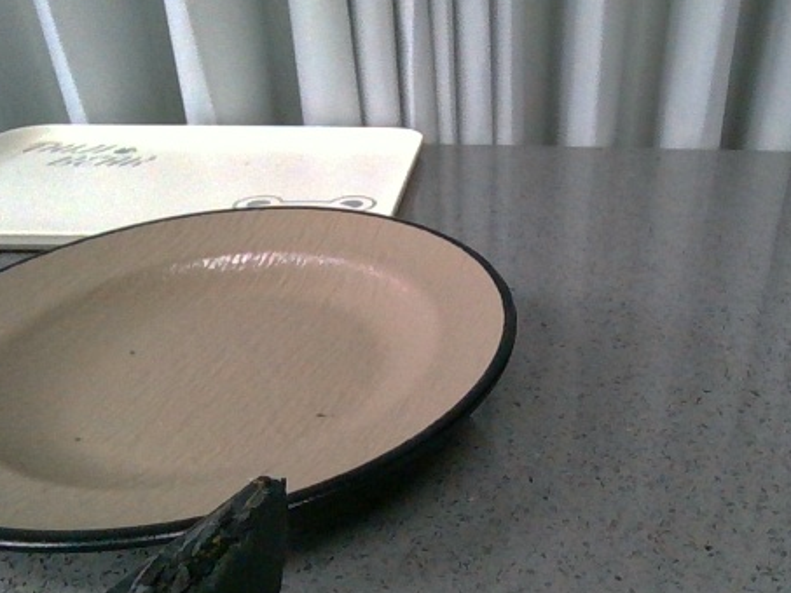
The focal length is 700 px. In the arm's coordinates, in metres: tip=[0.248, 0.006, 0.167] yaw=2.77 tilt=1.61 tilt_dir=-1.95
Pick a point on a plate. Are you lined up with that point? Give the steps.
Plate: at (145, 368)
Where the gripper would land if lowered vertically: below the image
Error right in the image ≈ -0.157 m
Error up in the image ≈ 0.172 m
Image right, in the arm's axes = (cos(yaw), sin(yaw)) = (cos(2.77), sin(2.77)) = (-0.932, 0.363)
Image up, in the arm's axes = (-sin(yaw), cos(yaw)) = (-0.363, -0.932)
Move = error right × image right + error up × image up = -0.157 × (-0.932, 0.363) + 0.172 × (-0.363, -0.932) = (0.084, -0.217) m
Target = tip + move = (0.248, 0.006) + (0.084, -0.217) = (0.332, -0.211) m
Distance to move = √(0.084² + (-0.217)²) = 0.233 m
Lined up (within 0.02 m)? 0.233 ≥ 0.02, so no
